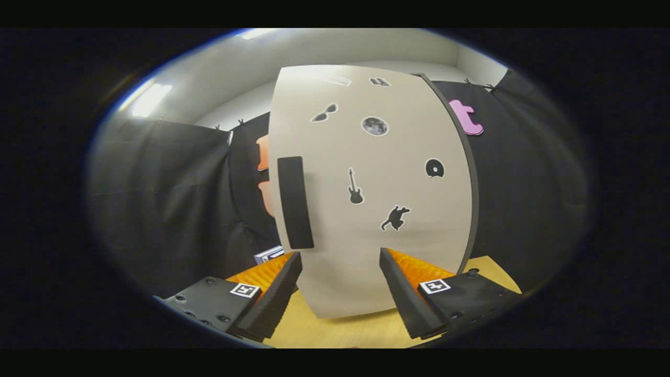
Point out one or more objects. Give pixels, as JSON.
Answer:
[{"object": "cat", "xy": [395, 218]}, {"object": "black handle", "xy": [295, 202]}, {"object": "tall beige cabinet door", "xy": [366, 209]}, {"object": "yellow worktop", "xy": [335, 330]}, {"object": "guitar", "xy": [355, 187]}]

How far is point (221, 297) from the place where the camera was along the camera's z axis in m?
0.06

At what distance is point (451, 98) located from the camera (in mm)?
614
